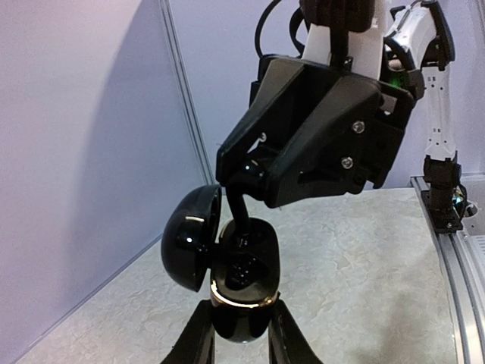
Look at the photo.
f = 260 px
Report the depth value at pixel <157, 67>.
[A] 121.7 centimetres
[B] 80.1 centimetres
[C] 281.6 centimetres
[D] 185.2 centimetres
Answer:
[B] 80.1 centimetres
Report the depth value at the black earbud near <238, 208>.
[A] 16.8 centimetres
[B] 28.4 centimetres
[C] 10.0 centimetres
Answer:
[C] 10.0 centimetres
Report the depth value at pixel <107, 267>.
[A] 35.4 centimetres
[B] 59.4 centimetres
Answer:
[B] 59.4 centimetres
